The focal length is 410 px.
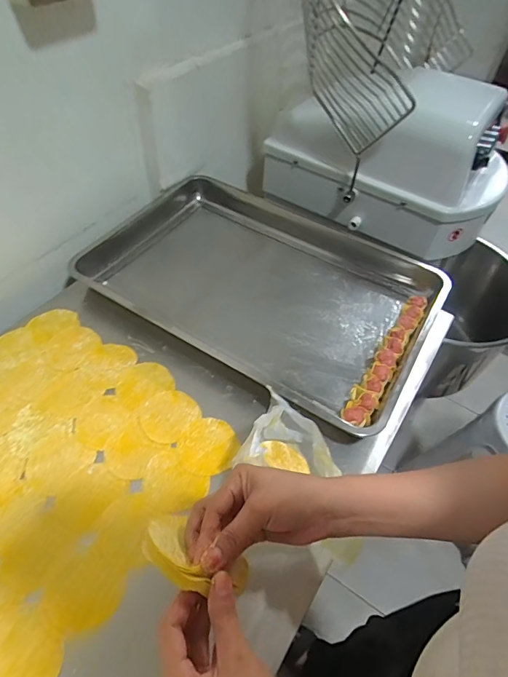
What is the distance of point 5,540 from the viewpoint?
0.480 metres

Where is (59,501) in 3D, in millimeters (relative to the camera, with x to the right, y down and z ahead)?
(-243, 204, 512)

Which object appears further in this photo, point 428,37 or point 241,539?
point 428,37

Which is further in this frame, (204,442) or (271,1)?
(271,1)

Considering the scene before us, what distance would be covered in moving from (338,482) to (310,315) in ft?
1.427

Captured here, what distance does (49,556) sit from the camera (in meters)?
0.473

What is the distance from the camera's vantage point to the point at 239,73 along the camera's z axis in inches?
37.10

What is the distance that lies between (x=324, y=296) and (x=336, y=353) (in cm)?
13.2

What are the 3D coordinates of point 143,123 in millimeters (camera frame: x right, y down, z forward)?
(-207, -402, 766)

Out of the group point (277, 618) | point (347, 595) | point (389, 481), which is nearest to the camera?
point (389, 481)

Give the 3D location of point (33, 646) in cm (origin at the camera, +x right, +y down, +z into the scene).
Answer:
(-22.8, 31.8, 42.3)

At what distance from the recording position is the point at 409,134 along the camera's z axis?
71.8 cm

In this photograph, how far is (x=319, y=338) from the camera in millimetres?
704

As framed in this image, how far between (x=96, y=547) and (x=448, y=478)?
39.6 cm

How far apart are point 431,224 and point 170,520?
0.774 m

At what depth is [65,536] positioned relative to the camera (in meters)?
0.487

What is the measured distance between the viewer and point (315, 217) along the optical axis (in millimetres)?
1032

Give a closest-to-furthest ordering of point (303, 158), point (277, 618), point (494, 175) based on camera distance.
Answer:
point (277, 618) → point (303, 158) → point (494, 175)

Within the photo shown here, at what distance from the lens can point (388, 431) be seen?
0.593 m

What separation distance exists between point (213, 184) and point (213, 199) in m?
0.031

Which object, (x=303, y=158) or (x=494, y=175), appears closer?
(x=303, y=158)

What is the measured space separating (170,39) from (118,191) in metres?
0.299

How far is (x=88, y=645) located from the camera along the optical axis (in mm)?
430
